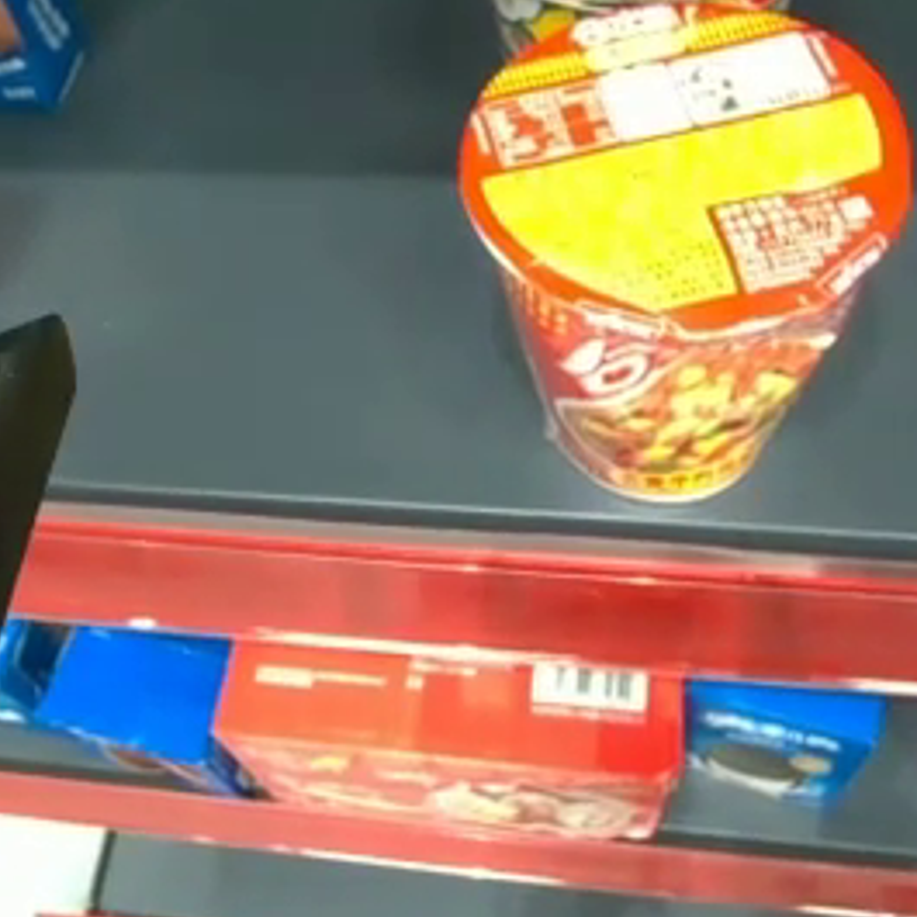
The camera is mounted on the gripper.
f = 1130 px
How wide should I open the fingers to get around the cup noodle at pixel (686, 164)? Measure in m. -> 0.087
